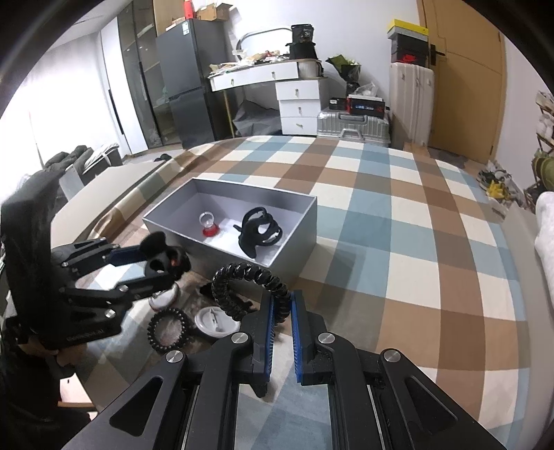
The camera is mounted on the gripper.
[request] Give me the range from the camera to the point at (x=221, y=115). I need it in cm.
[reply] 176.3 centimeters
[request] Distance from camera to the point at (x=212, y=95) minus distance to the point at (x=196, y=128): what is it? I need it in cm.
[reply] -23.5 centimeters
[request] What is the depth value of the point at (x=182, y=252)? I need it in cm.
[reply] 18.3 centimeters
